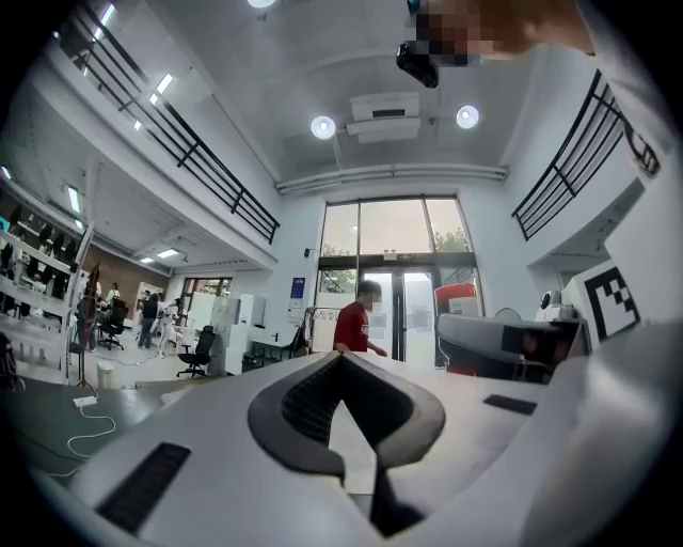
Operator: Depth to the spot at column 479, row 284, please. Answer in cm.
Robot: 272 cm
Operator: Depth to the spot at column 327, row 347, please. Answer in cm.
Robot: 305 cm
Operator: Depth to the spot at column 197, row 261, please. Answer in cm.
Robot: 403 cm
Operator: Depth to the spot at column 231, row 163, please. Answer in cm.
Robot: 251 cm
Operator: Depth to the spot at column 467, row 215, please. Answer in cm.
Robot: 314 cm
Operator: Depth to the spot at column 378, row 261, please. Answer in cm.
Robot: 342 cm
